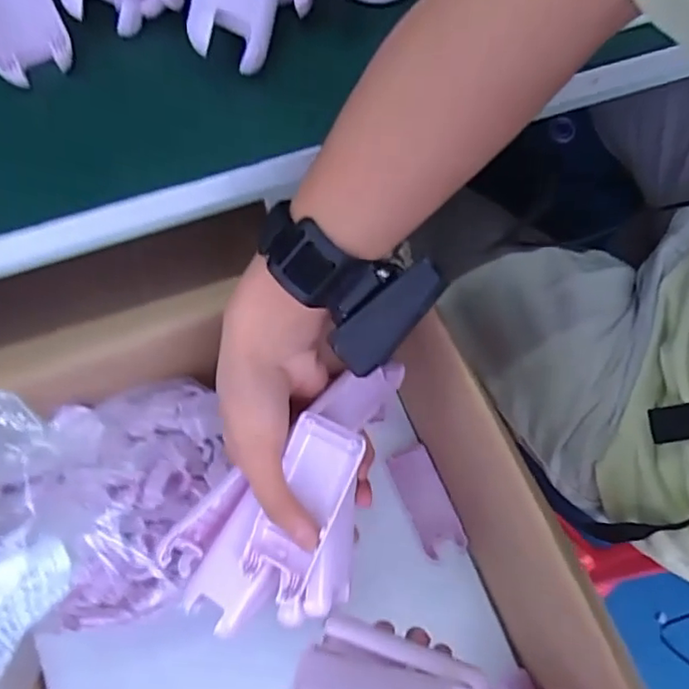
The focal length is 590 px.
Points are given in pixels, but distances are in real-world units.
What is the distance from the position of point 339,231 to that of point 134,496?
0.240 m

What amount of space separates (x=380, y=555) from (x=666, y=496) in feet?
0.980

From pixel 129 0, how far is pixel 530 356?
0.355 meters

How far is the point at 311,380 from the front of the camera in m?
0.356

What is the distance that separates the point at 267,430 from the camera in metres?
0.312

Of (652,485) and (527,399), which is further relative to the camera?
(527,399)

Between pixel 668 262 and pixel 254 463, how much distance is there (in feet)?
1.137

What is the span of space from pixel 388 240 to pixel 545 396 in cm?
23.6

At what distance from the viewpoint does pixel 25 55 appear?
0.352 m

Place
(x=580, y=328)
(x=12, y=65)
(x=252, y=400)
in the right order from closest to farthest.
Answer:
(x=252, y=400) < (x=12, y=65) < (x=580, y=328)

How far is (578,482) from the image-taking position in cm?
48.7

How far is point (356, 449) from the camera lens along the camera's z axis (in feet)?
1.065

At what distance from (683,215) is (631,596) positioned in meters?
0.725

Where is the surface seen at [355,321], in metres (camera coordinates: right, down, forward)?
(0.006, -0.011, 0.318)

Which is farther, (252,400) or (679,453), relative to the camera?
(679,453)

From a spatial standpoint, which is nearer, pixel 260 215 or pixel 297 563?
pixel 297 563

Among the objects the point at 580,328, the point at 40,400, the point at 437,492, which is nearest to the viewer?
the point at 40,400

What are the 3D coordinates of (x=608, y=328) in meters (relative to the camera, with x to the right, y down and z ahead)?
(0.204, -0.010, 0.460)

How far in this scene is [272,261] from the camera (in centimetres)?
30.5

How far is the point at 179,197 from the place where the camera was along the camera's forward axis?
0.336 m

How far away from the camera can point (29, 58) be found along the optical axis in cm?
35.3

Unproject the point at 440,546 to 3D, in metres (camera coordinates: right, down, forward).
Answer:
(0.089, 0.188, 0.525)

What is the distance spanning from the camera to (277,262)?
11.98 inches
